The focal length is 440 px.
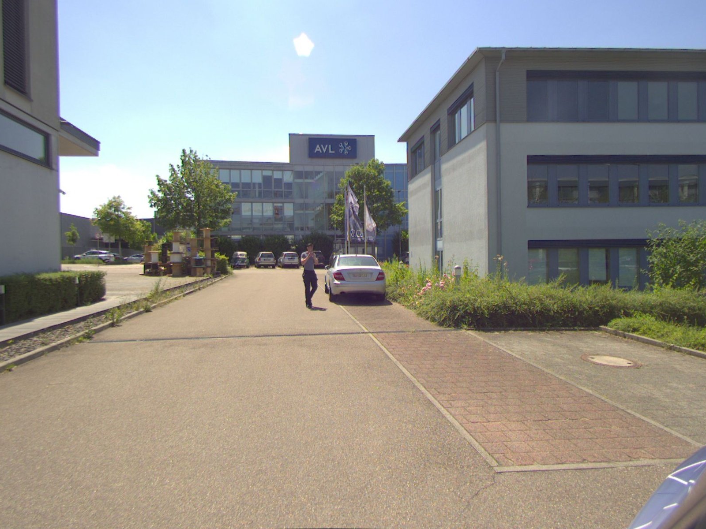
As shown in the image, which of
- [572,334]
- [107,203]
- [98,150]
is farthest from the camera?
[107,203]

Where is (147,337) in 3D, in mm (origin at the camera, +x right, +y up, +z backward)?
(-3779, -1295, -7858)

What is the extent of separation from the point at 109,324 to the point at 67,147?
27.4 ft

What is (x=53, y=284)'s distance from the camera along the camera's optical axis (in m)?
9.71

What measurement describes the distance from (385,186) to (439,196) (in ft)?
63.2

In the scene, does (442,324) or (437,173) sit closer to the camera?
(442,324)

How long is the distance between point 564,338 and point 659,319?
2.96 meters

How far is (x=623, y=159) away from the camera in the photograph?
17.8 meters

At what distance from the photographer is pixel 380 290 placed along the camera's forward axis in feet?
42.8

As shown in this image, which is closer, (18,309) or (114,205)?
(18,309)

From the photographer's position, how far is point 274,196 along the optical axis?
49.8m

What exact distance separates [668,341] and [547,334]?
1794 millimetres

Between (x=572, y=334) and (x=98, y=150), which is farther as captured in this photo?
(x=98, y=150)

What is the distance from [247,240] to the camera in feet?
150

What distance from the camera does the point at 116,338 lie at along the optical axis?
7.76 m

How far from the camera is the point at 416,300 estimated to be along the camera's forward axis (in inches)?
463

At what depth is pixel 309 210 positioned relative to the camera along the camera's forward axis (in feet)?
167

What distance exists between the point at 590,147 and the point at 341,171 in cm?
3711

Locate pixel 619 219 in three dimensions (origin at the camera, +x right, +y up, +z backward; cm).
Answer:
(1036, 170, -1765)

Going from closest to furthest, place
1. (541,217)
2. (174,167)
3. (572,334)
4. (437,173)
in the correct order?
(572,334)
(541,217)
(437,173)
(174,167)

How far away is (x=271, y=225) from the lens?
1955 inches

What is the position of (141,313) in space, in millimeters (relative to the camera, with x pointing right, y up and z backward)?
(-5420, -1199, -10983)

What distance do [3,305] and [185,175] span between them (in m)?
31.0
